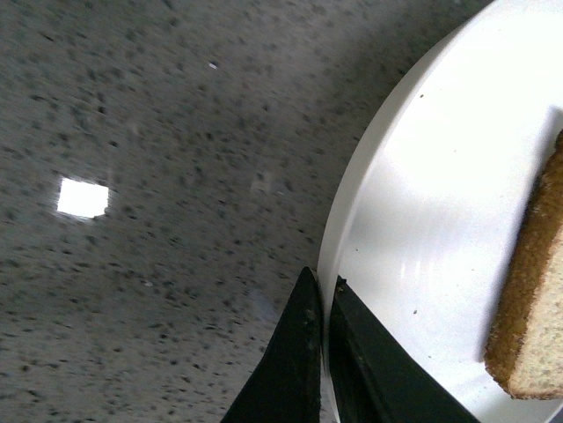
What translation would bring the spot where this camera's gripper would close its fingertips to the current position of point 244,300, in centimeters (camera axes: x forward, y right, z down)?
(1.6, -2.2, 0.9)

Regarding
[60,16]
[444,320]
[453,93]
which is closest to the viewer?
[60,16]

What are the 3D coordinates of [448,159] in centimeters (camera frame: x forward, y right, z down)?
(11.4, 5.5, -1.9)

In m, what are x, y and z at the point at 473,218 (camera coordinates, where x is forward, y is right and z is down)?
(0.125, 0.069, 0.001)

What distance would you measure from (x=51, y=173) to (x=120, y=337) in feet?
0.172

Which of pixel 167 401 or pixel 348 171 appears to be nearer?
pixel 348 171

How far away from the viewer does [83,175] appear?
93 mm

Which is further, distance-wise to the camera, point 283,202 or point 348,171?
point 283,202

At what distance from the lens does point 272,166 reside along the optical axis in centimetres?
10.9

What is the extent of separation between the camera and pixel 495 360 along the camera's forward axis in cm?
14.1

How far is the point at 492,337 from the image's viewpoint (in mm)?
144

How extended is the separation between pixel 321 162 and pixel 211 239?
43mm

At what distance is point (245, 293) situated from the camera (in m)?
0.117

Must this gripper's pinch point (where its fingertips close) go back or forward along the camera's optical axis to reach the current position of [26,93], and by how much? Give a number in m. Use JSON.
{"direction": "back", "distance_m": 0.017}

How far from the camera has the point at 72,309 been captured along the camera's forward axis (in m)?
0.100

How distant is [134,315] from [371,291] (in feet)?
0.247

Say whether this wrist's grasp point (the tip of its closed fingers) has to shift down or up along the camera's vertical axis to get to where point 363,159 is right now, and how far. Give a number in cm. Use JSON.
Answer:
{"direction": "up", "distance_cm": 3.3}

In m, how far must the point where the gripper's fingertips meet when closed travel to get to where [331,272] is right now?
0.018

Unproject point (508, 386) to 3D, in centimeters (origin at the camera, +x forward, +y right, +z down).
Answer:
(13.8, 9.0, 6.7)

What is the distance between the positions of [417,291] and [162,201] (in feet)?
0.298

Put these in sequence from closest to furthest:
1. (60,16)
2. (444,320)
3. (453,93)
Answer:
(60,16), (453,93), (444,320)

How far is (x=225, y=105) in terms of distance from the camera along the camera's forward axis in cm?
10.1

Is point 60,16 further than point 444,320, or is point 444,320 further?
point 444,320

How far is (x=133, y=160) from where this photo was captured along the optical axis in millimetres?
96

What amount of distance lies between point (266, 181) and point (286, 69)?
3.4cm

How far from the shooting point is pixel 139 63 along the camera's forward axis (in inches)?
3.59

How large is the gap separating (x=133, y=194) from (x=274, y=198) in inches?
1.64
